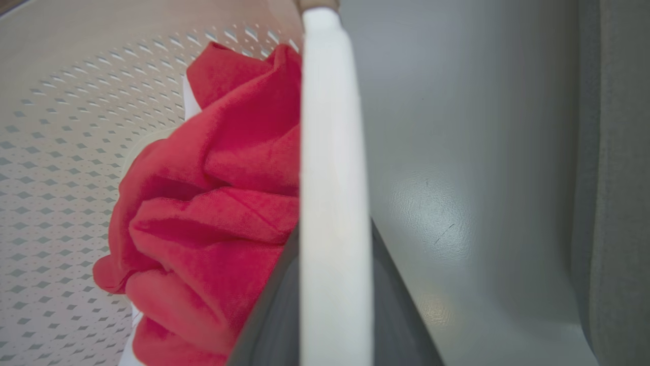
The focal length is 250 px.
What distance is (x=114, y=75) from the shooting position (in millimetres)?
198

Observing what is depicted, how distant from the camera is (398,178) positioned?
0.206m

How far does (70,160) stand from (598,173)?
422 mm

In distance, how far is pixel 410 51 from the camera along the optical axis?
21.1 centimetres

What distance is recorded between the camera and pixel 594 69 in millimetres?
176

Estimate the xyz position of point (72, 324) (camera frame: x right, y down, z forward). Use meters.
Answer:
(-0.217, 0.122, 0.200)

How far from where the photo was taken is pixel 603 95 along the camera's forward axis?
0.566 feet

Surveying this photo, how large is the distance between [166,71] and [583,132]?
12.70 inches

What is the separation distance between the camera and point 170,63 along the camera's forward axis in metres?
0.192

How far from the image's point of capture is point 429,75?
206 millimetres

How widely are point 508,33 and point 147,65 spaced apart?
29.0cm

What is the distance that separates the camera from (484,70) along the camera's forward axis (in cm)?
19.7

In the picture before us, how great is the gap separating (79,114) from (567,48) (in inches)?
15.84

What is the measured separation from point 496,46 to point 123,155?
345mm

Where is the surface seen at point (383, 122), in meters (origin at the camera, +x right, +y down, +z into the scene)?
(0.049, -0.050, 0.212)

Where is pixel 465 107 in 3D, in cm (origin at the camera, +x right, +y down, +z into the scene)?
(11.2, -6.0, 19.8)

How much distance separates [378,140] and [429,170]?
48 millimetres

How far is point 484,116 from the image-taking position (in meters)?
0.195
